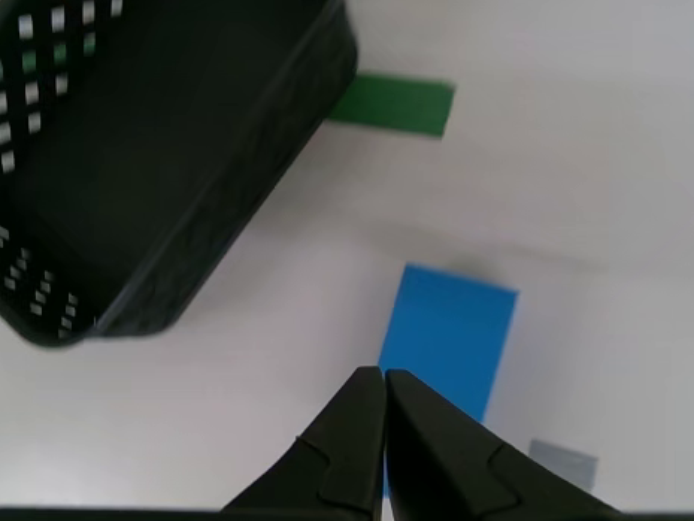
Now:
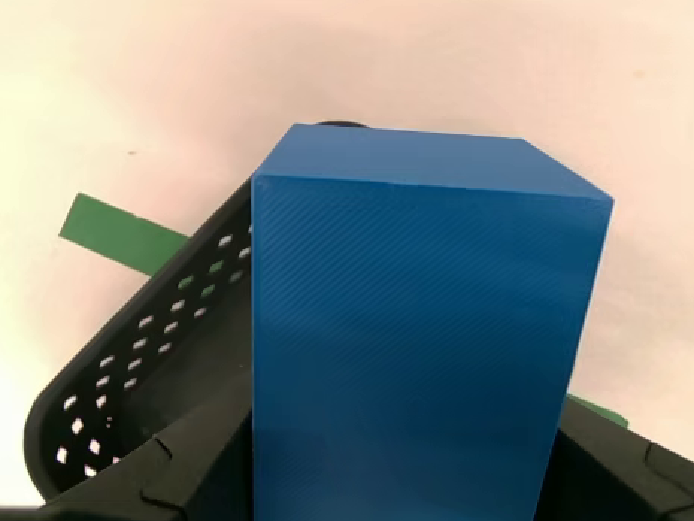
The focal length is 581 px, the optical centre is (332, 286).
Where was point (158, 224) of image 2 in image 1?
hidden
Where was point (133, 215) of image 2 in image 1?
hidden
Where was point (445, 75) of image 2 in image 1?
out of view
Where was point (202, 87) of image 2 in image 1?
out of view
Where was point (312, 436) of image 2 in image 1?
moved
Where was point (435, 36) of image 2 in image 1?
out of view
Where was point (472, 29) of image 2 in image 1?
out of view
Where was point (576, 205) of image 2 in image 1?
moved
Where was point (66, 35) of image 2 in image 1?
out of view
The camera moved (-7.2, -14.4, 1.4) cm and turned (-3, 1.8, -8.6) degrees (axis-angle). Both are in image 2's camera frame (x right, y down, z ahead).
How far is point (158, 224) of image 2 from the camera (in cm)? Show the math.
Same point in image 1: hidden, so can't triangulate
Depth by eye ≈ 28.8 cm
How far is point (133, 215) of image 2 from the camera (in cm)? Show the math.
Same point in image 1: hidden, so can't triangulate
Depth by eye ≈ 29.2 cm
